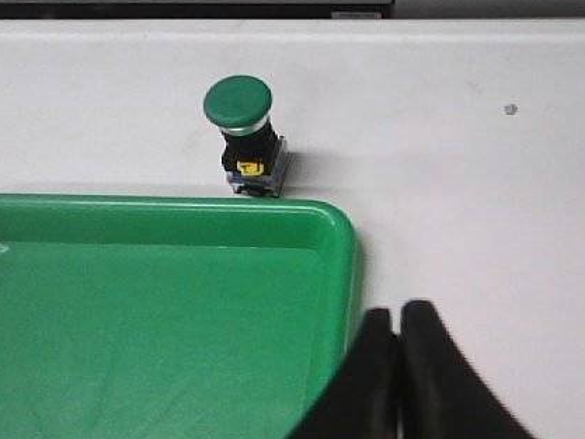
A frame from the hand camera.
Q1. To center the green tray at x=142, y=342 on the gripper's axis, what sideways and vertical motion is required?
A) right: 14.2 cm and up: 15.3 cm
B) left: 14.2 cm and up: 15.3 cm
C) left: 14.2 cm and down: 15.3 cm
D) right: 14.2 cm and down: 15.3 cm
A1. C)

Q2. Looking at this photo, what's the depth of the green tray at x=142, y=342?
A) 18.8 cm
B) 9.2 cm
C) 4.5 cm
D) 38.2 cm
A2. D)

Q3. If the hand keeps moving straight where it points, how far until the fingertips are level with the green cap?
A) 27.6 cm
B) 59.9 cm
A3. A)

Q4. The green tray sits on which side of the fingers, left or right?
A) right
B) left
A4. B)

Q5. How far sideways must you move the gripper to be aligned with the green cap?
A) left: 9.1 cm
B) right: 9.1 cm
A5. A)

